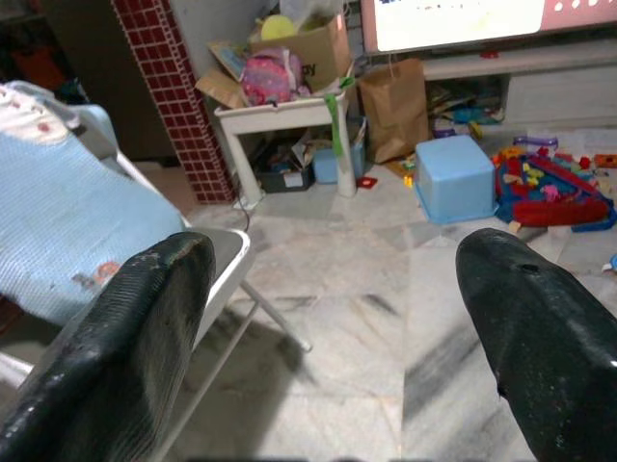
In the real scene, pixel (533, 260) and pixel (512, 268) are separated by 0.4 centimeters, point to point.
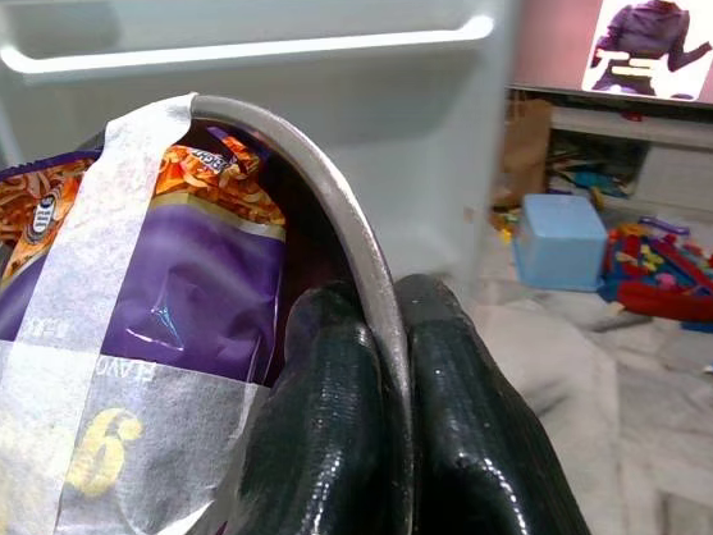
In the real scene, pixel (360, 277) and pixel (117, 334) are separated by 5.6 centimeters, point to point.
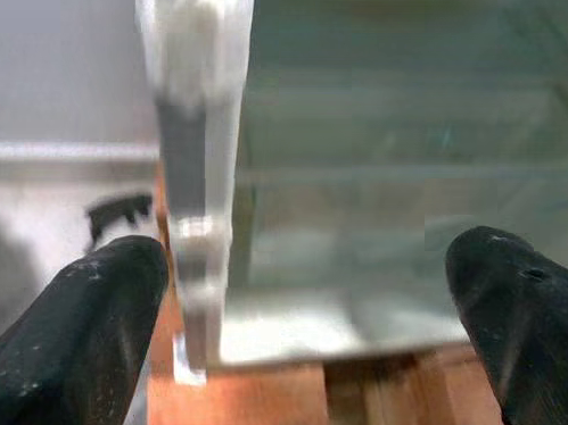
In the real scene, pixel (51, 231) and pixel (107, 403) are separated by 82.8 centimeters, point to point.
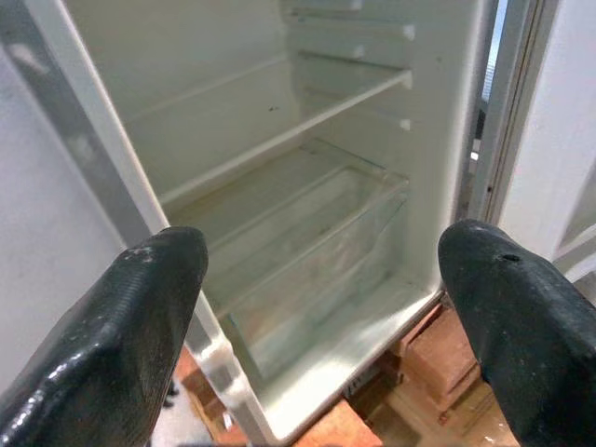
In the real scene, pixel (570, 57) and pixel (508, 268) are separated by 43.7 centimeters, point to point.
